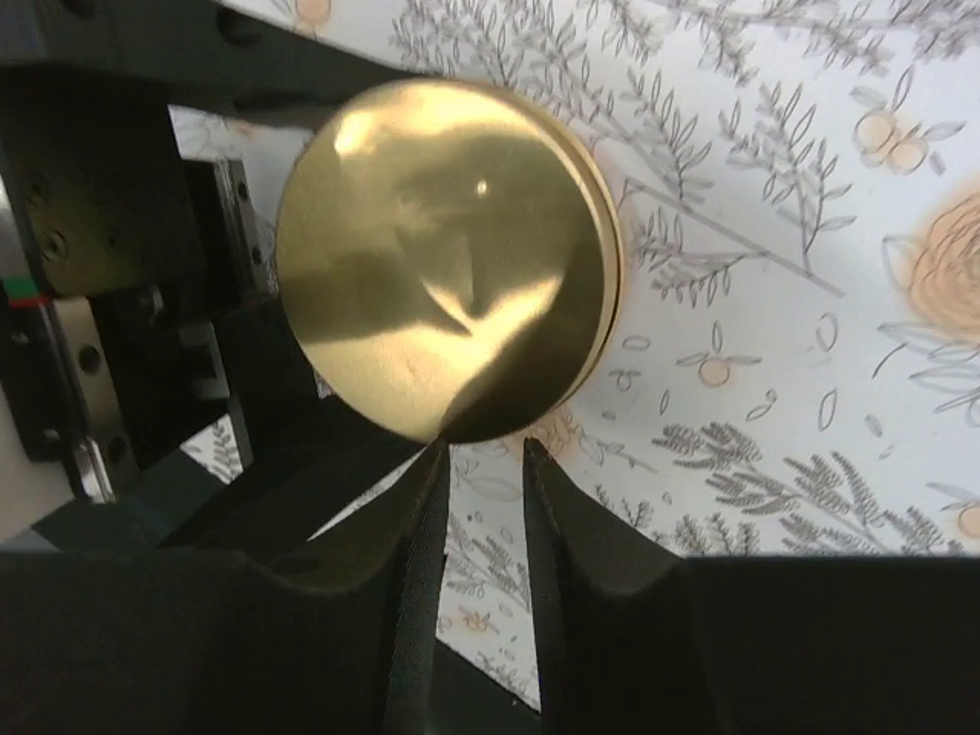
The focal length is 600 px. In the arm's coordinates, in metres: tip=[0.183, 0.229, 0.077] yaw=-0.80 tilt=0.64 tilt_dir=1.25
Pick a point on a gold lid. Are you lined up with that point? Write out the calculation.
Gold lid: at (450, 248)
Where the gripper would land if it went straight down: (548, 375)
Gap right in the picture ≈ -0.006 m
Gap up in the picture ≈ 0.050 m
Picture right, in the arm's axes = (cos(yaw), sin(yaw)) = (cos(-0.80), sin(-0.80)) = (0.697, -0.717)
Picture up, in the arm's axes = (-sin(yaw), cos(yaw)) = (0.717, 0.697)
Move = gap right × picture right + gap up × picture up = -0.006 × (0.697, -0.717) + 0.050 × (0.717, 0.697) = (0.032, 0.039) m
Goal = tip + move = (0.183, 0.229) + (0.032, 0.039) = (0.215, 0.268) m
Distance to move = √(0.032² + 0.039²) = 0.050 m
Lined up (within 0.02 m)? 0.050 ≥ 0.02, so no
